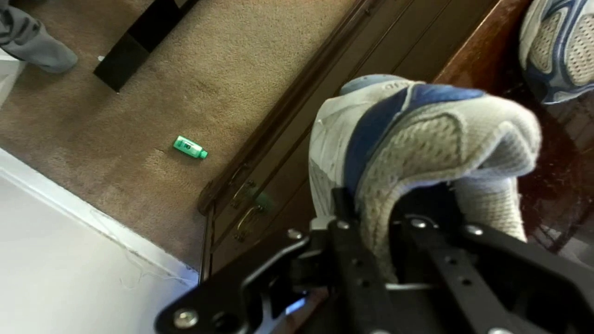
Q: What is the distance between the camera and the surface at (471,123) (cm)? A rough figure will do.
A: approximately 12cm
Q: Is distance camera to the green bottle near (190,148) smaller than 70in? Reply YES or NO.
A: YES
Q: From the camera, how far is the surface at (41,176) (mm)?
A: approximately 972mm
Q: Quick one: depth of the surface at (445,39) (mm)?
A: approximately 381mm
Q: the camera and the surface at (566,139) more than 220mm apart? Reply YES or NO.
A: YES
